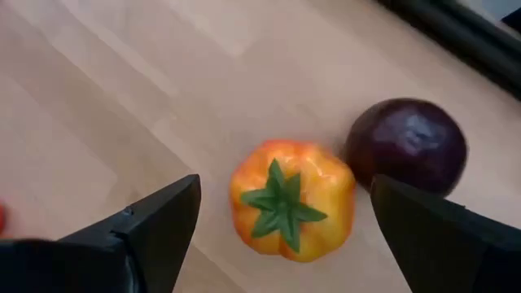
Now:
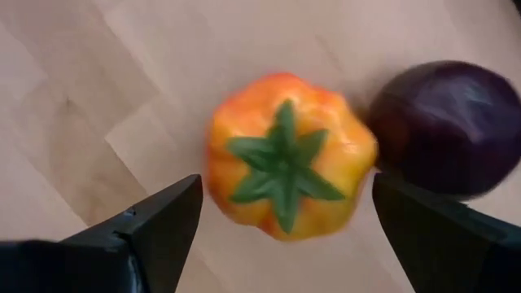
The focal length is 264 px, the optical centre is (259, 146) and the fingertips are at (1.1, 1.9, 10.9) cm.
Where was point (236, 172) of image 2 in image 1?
[252, 216]
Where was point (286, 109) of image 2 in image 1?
[274, 165]
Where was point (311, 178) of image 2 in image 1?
[302, 208]
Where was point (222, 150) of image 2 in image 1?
[240, 202]
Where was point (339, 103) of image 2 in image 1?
[312, 151]
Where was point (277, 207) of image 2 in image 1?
[285, 234]
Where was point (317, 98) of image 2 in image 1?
[295, 151]
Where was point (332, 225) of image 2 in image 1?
[330, 239]
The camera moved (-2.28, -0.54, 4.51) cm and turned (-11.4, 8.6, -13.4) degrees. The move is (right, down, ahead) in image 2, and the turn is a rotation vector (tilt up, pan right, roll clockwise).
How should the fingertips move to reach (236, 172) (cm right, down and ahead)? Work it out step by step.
Same point in image 1: (252, 216)
Lens distortion: small
With the camera's turn undone = (252, 216) rotated by (11.4, -8.6, 13.4) degrees = (203, 155)
Shift in x = 203 - 236 = -33 px
Pixels from centre = 203 - 259 = -56 px
Depth = (focal length * move right - pixels from centre * move ahead) / shift = (264 * (-2.28) - (-56) * 4.51) / (-33) = (-601.92 - (-252.56)) / (-33) = -349.36 / (-33) = 10.6 cm
Right of the camera = (x - centre x) * depth / focal length = (236 - 259) * 10.6 / 264 = -0.9 cm
Down from the camera = (y - centre y) * depth / focal length = (172 - 146) * 10.6 / 264 = 1.0 cm
From the fingertips = (right, down, depth) - fingertips = (-0.9, 1.0, 10.6) - (1.1, 1.9, 10.9) = (-2.0, -0.9, -0.3) cm
If I closed now, would that point be between the fingertips? yes
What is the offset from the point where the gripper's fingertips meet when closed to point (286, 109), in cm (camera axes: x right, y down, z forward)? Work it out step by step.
Same point in image 1: (274, 165)
Lens distortion: small
With the camera's turn undone = (274, 165) rotated by (11.4, -8.6, 13.4) degrees = (236, 111)
Shift in x = 236 - 286 = -50 px
Pixels from centre = 236 - 259 = -23 px
Depth = (focal length * move right - pixels from centre * move ahead) / shift = (264 * (-2.28) - (-23) * 4.51) / (-50) = (-601.92 - (-103.73)) / (-50) = -498.19 / (-50) = 10.0 cm
Right of the camera = (x - centre x) * depth / focal length = (286 - 259) * 10.0 / 264 = 1.0 cm
Down from the camera = (y - centre y) * depth / focal length = (109 - 146) * 10.0 / 264 = -1.4 cm
From the fingertips = (right, down, depth) - fingertips = (1.0, -1.4, 10.0) - (1.1, 1.9, 10.9) = (-0.1, -3.3, -0.9) cm
If I closed now, would that point be between the fingertips? no
